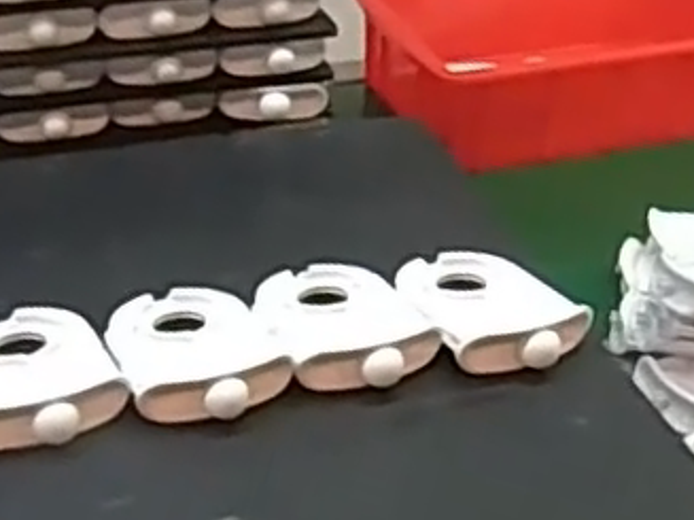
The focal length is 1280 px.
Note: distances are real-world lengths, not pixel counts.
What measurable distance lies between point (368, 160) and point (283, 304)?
17.3cm

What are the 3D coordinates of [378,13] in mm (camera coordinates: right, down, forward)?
(25, -196, 1013)

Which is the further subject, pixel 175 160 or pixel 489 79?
pixel 489 79

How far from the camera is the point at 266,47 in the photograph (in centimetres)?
68.7

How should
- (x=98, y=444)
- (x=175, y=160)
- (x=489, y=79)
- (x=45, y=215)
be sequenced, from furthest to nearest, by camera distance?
(x=489, y=79) → (x=175, y=160) → (x=45, y=215) → (x=98, y=444)

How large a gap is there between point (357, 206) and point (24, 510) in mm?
258

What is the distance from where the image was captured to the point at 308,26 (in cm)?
68.4

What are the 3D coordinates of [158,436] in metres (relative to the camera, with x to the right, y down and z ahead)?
(-0.068, 0.063, 0.458)

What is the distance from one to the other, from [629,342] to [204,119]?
10.70 inches

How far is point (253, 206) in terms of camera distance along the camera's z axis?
0.625 m

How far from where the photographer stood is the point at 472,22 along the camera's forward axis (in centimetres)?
122.5

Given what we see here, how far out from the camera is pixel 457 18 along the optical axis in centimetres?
122.8

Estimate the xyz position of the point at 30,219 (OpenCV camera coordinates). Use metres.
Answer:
(-0.145, -0.019, 0.586)

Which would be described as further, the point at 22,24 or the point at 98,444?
the point at 22,24

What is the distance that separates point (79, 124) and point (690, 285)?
33.6cm

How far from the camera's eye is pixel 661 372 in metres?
0.711

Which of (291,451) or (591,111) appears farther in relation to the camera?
(591,111)

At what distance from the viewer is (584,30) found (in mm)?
1188

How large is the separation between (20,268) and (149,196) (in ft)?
0.332

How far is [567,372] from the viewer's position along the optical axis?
0.495 metres

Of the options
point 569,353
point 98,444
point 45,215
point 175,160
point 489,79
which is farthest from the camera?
point 489,79

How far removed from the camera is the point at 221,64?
2.247 feet

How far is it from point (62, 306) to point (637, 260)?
1.352 feet
